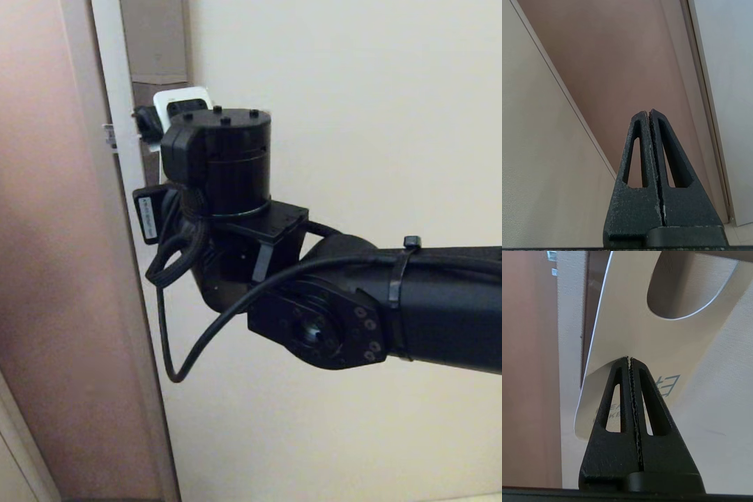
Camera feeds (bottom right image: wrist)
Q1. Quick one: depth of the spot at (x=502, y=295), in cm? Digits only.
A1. 28.1

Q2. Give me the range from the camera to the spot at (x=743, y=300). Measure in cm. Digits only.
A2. 17.0

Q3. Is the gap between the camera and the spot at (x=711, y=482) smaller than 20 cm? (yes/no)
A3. no

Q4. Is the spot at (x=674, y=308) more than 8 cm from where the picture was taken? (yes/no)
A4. yes

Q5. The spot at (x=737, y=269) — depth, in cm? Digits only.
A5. 15.2

